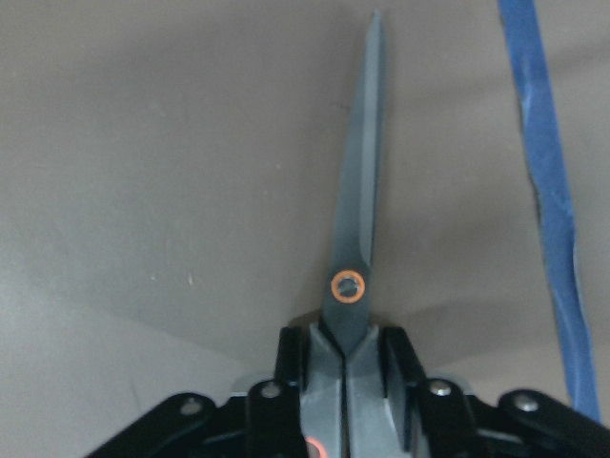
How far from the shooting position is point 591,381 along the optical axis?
15.5cm

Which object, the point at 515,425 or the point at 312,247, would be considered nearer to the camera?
the point at 515,425

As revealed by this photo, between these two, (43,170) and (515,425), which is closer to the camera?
(515,425)

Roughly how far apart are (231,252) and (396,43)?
0.283ft

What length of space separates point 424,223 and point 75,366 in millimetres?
137

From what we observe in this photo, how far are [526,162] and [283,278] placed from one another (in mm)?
88

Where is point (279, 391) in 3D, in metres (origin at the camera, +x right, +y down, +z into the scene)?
(-0.008, 0.043, 0.116)

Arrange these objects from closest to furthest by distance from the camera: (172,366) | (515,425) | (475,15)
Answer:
1. (515,425)
2. (475,15)
3. (172,366)

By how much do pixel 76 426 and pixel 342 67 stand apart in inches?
6.45

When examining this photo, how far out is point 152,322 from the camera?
15.9 cm

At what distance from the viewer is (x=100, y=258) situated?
0.155m

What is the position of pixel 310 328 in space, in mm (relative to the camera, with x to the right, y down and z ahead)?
(0, 35, 153)

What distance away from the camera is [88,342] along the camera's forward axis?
0.529ft

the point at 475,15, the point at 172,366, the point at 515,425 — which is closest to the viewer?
the point at 515,425

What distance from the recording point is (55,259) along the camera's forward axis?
155 mm

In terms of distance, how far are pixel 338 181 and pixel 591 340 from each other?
10.3cm

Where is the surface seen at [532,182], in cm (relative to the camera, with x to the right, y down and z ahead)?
(7.2, -1.5, 14.3)

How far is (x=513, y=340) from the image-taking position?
153 mm

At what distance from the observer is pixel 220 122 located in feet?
0.471

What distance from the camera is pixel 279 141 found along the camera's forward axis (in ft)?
0.472

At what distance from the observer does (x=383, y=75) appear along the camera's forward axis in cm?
13.8

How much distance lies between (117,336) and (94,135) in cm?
7.2

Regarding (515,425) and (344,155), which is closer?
(515,425)
